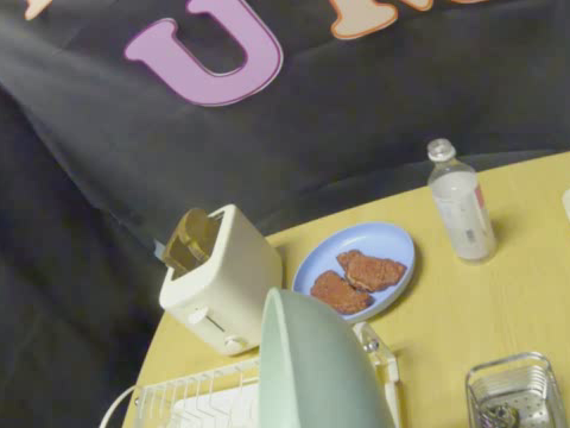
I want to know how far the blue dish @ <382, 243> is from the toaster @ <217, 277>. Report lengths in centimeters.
about 26.9 cm
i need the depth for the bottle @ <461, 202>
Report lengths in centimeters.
about 43.4 cm
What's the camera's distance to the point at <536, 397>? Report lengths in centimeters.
about 27.5 cm
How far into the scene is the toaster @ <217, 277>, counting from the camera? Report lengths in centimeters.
about 53.7 cm
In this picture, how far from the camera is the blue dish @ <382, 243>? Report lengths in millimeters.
about 616 mm
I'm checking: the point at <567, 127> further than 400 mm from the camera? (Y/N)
Y
